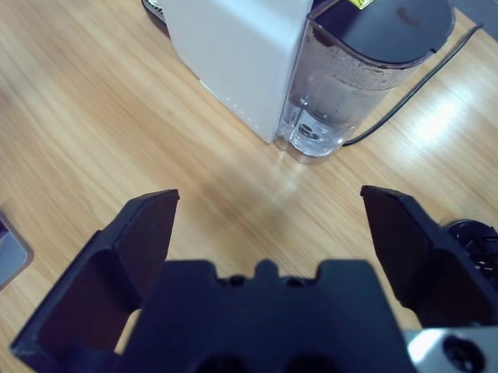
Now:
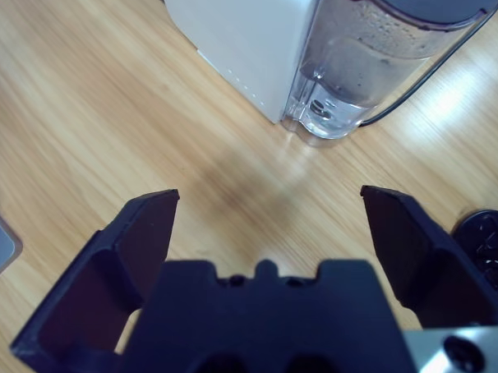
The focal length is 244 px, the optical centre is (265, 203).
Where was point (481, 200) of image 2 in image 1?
[459, 211]
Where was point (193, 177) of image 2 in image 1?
[194, 191]
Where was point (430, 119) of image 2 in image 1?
[408, 139]
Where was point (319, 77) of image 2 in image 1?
[305, 104]
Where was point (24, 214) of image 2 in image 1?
[36, 225]
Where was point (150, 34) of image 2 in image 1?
[158, 66]
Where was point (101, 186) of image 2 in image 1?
[110, 199]
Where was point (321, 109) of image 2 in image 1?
[310, 132]
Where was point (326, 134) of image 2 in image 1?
[314, 152]
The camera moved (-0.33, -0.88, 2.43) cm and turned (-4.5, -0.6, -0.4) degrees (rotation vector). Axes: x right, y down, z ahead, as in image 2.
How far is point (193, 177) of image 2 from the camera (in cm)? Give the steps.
Same point in image 1: (194, 191)
Lens distortion: small
Corrected for the turn = (194, 191) rotated by (4.5, 0.6, 0.4) degrees = (196, 171)
Parallax in y = 171 - 177 = -6 px, too small to triangulate
Depth ≈ 26.1 cm
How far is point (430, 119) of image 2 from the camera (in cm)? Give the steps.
Same point in image 1: (408, 139)
Lens distortion: small
Corrected for the turn = (408, 139) rotated by (4.5, 0.6, 0.4) degrees = (415, 119)
Parallax in x = 415 - 430 = -15 px
Pixels from centre = 415 - 265 = 150 px
Depth = (focal length * move right - pixels from centre * move ahead) / parallax = (244 * (-0.33) - 150 * 2.43) / (-15) = (-80.52 - 364.5) / (-15) = -445.02 / (-15) = 29.7 cm
